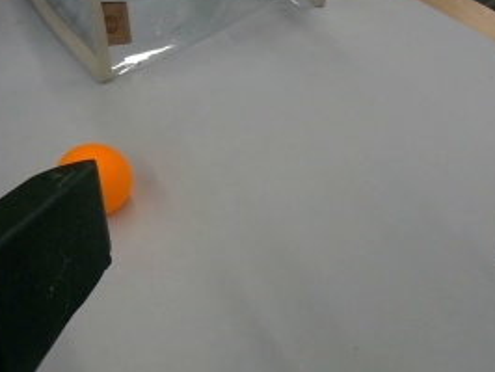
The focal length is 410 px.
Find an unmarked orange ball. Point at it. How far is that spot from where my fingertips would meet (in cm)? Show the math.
Where the fingertips would meet: at (308, 203), depth ≈ 11.2 cm
Unmarked orange ball: at (114, 168), depth ≈ 21.9 cm
Forward = object depth − fingertip depth = 21.9 − 11.2 = 10.7 cm
Right of the fingertips ≈ -9.7 cm
Down from the fingertips ≈ -1.3 cm
Straight-line distance = √(forward² + right² + down²) = √(10.7² + (-9.7)² + (-1.3)²) = 14.5 cm
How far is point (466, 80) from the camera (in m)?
0.341
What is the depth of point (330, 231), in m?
0.237
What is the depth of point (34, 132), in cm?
27.4
